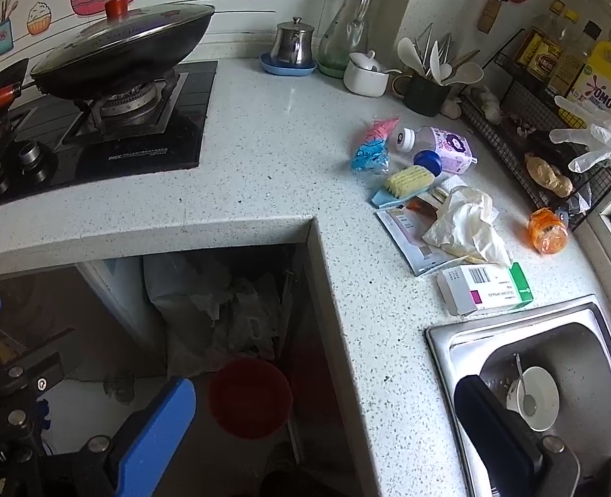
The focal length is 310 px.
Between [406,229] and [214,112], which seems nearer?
[406,229]

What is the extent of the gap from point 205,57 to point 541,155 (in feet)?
2.49

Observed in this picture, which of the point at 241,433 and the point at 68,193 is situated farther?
the point at 241,433

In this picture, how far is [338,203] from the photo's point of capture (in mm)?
372

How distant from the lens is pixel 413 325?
0.28 meters

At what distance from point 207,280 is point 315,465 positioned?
18.47 inches

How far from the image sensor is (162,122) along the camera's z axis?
0.42 metres

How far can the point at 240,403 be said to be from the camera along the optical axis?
77.5 cm

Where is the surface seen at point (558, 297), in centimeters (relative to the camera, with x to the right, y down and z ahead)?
(38.0, 6.1, 34.8)

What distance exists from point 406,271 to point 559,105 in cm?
40.3

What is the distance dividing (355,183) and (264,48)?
1.653 ft

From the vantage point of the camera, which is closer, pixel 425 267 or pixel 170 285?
pixel 425 267

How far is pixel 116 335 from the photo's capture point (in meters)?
0.57

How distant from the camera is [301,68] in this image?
58.5 cm

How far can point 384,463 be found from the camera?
201 mm

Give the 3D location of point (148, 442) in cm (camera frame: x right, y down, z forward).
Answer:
(-4.5, 5.2, 6.6)

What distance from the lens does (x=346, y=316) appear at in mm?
282

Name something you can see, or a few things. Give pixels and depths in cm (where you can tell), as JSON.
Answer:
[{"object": "crumpled white wrapper", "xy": [467, 225], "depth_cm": 33.0}, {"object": "sink", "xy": [592, 348]}, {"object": "flat printed packet", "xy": [401, 233], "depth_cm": 35.2}, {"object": "table", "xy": [283, 155], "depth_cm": 41.6}, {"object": "medicine box", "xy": [485, 290], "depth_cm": 29.7}, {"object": "orange cup", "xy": [547, 236], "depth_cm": 36.7}]
